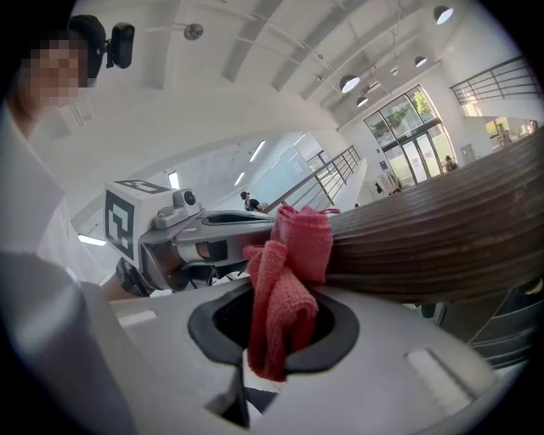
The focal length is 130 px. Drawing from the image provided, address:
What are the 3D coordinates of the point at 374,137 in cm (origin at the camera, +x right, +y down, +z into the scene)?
(470.4, -371.2, 475.3)

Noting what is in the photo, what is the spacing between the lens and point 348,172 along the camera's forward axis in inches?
161.75

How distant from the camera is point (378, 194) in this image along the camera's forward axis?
590.6 centimetres

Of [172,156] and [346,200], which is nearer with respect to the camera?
[172,156]

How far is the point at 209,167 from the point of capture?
461.7 centimetres

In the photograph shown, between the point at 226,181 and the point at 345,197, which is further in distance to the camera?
the point at 226,181

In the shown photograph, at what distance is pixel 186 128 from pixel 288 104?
2.978 meters

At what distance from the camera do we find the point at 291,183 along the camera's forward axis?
18.294 ft

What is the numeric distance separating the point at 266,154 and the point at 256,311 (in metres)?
6.299

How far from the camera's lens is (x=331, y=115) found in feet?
16.915

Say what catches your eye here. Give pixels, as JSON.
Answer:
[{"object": "red cloth", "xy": [285, 281]}, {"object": "brown handrail", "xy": [442, 247]}]

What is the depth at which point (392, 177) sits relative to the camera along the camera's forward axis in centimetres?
488.1

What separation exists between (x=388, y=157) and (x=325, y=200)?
5483 millimetres

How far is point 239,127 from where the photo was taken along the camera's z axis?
175.0 centimetres

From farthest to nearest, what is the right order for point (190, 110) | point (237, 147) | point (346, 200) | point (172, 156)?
point (237, 147), point (346, 200), point (190, 110), point (172, 156)

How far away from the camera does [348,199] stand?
2881mm

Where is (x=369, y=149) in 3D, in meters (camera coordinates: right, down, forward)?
(4.612, -3.204, 5.198)

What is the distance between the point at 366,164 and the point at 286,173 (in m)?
4.064
